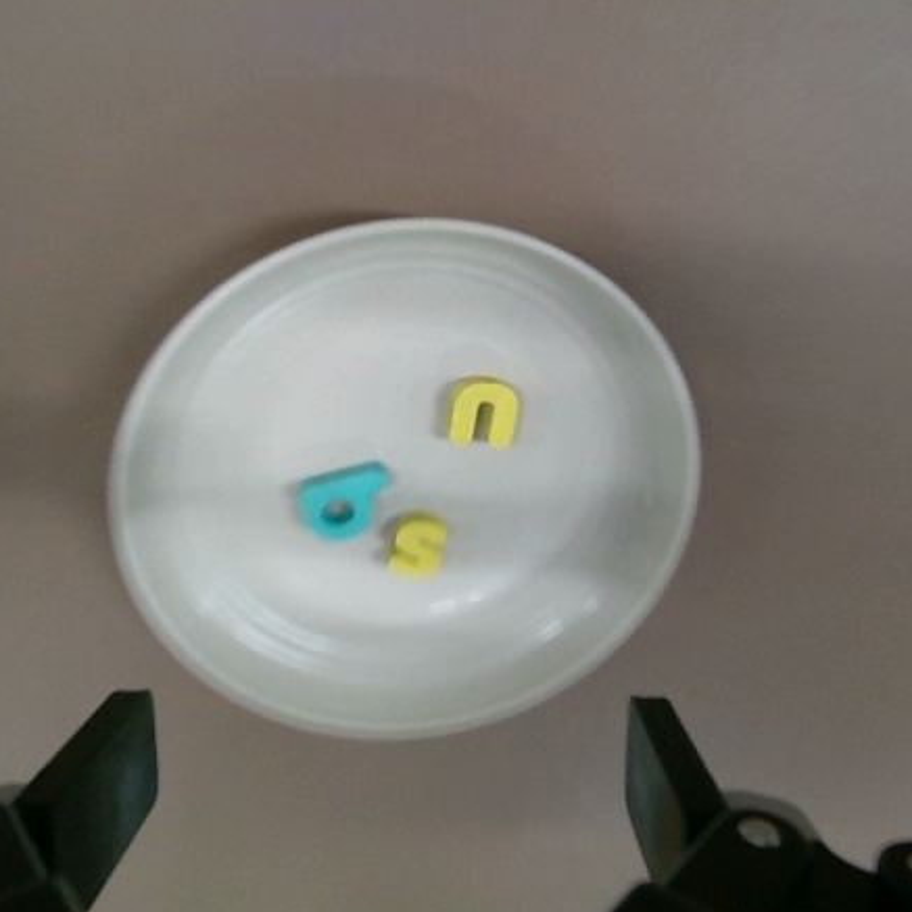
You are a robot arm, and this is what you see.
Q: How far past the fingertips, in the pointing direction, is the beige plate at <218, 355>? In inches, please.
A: Approx. 4.0 inches.
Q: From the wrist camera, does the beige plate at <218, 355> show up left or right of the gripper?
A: Left, that's it.
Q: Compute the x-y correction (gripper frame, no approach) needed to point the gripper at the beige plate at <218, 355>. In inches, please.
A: Move the gripper 2.5 inches left and 2.7 inches up.
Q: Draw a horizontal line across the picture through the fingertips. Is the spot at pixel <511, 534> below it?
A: No.
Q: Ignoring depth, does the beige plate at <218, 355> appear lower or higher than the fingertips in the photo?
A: The beige plate at <218, 355> is higher in the photo.
